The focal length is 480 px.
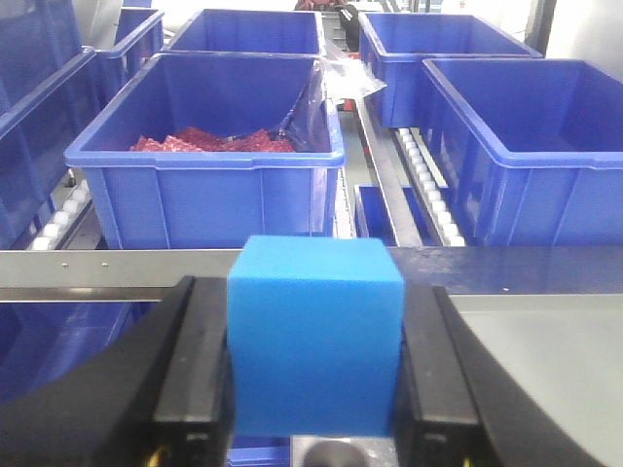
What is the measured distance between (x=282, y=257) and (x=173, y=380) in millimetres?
30

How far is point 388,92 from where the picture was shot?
3.421ft

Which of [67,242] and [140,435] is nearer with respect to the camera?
[140,435]

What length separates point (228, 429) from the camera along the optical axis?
0.094 m

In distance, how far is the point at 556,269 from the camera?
2.024 feet

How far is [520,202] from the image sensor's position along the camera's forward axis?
652mm

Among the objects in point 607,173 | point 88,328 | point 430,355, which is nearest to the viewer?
point 430,355

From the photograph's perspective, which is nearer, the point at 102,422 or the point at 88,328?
the point at 102,422

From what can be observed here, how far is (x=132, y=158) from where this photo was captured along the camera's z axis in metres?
0.592

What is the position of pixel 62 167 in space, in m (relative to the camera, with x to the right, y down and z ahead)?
(-0.433, -0.082, 0.883)

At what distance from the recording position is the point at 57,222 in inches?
31.15

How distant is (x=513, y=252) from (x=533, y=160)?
128 mm

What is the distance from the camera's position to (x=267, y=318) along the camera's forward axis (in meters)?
0.092

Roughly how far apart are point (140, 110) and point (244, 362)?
2.686 feet

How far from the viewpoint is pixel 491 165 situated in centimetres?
64.9

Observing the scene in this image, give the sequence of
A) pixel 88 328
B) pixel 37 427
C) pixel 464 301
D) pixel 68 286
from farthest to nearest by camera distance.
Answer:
pixel 88 328
pixel 68 286
pixel 464 301
pixel 37 427

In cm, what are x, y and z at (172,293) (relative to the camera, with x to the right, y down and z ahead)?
(-2.9, 1.8, 10.8)

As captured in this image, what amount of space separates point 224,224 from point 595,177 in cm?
49.9

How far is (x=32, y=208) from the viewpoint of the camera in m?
0.780

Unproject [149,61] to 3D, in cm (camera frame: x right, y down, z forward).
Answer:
(-29.3, -29.5, 94.0)

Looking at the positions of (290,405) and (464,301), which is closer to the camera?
(290,405)

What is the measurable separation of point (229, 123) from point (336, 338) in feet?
3.205

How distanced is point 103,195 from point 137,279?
14.4 cm
